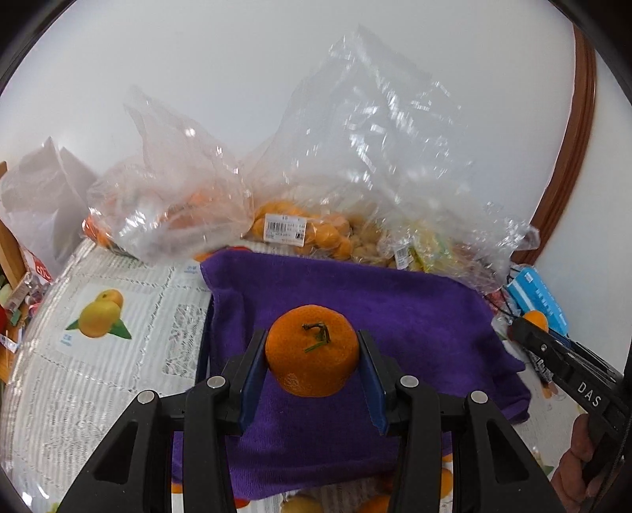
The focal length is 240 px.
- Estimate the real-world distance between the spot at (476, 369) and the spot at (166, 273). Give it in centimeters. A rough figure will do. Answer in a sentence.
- The direct distance between the spot at (476, 369) and the spot at (166, 273) works out to 38 cm.
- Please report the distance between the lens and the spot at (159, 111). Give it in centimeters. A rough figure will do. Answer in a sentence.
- The z-distance from the camera to the spot at (159, 111) is 14 cm.
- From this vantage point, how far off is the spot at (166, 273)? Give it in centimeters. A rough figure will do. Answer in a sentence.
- From the viewpoint of this photo, the spot at (166, 273) is 24 cm away.
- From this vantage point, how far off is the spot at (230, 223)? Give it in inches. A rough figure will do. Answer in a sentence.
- In camera coordinates, the spot at (230, 223) has a depth of 8 in.
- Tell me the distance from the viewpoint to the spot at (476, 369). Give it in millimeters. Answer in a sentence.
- The estimated depth of the spot at (476, 369) from the camera is 228 mm.
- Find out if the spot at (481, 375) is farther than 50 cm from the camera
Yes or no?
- no
